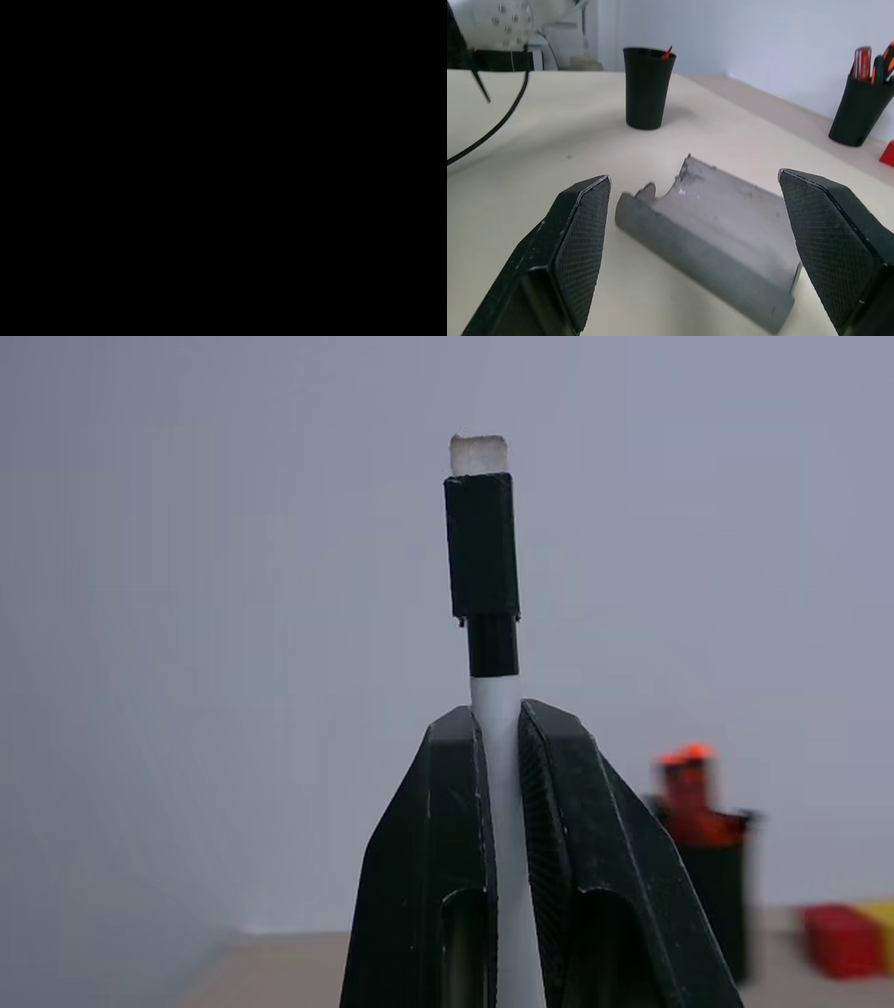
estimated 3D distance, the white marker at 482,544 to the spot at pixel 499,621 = 1.3 cm
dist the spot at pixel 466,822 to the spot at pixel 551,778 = 1.3 cm
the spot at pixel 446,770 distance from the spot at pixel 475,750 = 0.7 cm
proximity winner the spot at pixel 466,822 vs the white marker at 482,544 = the spot at pixel 466,822
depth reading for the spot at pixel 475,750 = 7.9 cm
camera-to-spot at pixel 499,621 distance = 9.1 cm
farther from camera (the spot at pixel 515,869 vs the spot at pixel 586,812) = the spot at pixel 515,869
